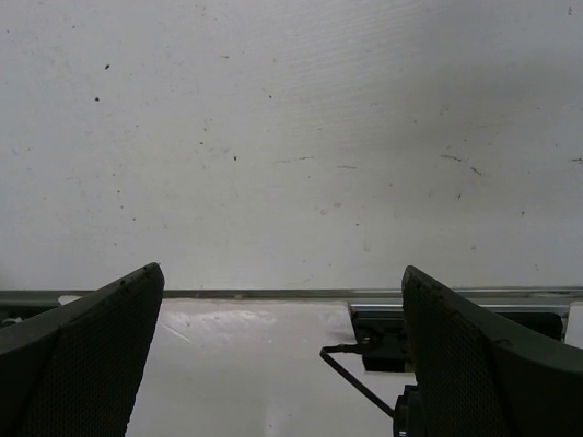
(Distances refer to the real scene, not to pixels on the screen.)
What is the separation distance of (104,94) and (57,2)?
0.072 meters

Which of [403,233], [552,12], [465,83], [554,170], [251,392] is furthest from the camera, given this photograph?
[251,392]

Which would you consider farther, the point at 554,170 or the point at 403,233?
the point at 403,233

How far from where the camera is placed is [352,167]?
1.143 feet

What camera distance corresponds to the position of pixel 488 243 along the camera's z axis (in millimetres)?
360

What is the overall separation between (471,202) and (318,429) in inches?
18.47

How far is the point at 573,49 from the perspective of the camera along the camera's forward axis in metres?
0.258

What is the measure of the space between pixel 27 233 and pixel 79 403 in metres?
0.506

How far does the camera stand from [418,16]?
10.62 inches

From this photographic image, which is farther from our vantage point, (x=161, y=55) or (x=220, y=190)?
(x=220, y=190)

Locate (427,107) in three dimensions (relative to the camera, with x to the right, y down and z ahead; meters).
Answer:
(0.096, -0.079, 0.303)

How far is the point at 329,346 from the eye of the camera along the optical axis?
46.5 centimetres

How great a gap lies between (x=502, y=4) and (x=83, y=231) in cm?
45.6

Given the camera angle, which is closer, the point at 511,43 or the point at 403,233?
the point at 511,43

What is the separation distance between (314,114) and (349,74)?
41 millimetres

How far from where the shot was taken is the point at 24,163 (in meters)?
0.443

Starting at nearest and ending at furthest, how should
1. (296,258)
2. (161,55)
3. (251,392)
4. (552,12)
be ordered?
(552,12), (161,55), (296,258), (251,392)

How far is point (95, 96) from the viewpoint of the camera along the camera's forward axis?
0.369 m

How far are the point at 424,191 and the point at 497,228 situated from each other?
0.227ft

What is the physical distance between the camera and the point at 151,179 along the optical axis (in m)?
0.413

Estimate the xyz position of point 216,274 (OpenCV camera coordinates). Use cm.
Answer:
(-8.4, 6.3, 47.8)

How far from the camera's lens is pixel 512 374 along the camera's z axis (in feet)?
0.230

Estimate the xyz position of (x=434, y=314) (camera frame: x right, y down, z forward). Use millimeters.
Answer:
(37, 25, 110)
